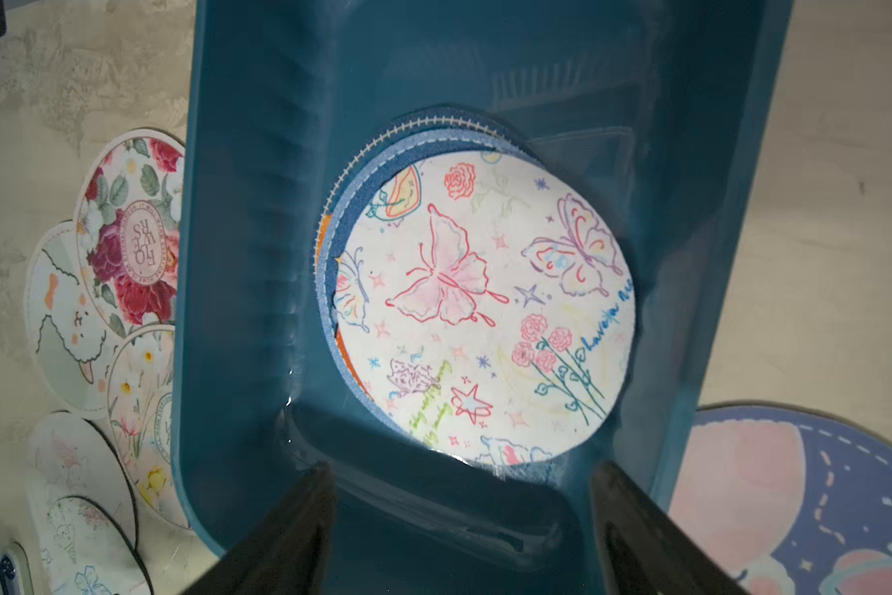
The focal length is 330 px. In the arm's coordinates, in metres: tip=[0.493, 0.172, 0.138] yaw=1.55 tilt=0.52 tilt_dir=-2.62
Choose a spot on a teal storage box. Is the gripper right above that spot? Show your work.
Teal storage box: pixel (240, 268)
Where the gripper would land: (516, 382)
Offset right in the image ≈ -0.168 m
Offset up in the image ≈ 0.062 m
Image right, in the arm's axes = (cos(yaw), sin(yaw)) = (cos(1.55), sin(1.55)) = (0.021, 1.000)
Image up, in the arm's axes = (-sin(yaw), cos(yaw)) = (-1.000, 0.021)
Move = offset right · image right + offset up · image up = -0.168 · (0.021, 1.000) + 0.062 · (-1.000, 0.021) = (-0.066, -0.167) m
Target = tip + move = (0.493, 0.172) + (-0.066, -0.167) = (0.427, 0.005) m
Length of the move = √((-0.066)² + (-0.167)²) = 0.180 m
Lined up (within 0.02 m)? 0.180 ≥ 0.02, so no
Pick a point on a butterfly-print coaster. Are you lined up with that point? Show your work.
Butterfly-print coaster: pixel (482, 308)
Where the gripper would land: (516, 382)
Offset right in the image ≈ -0.021 m
Offset up in the image ≈ 0.041 m
Image right, in the arm's axes = (cos(yaw), sin(yaw)) = (cos(1.55), sin(1.55)) = (0.021, 1.000)
Image up, in the arm's axes = (-sin(yaw), cos(yaw)) = (-1.000, 0.021)
Move = offset right · image right + offset up · image up = -0.021 · (0.021, 1.000) + 0.041 · (-1.000, 0.021) = (-0.041, -0.020) m
Target = tip + move = (0.493, 0.172) + (-0.041, -0.020) = (0.452, 0.152) m
Length of the move = √((-0.041)² + (-0.020)²) = 0.046 m
Lined up (within 0.02 m)? 0.046 ≥ 0.02, so no
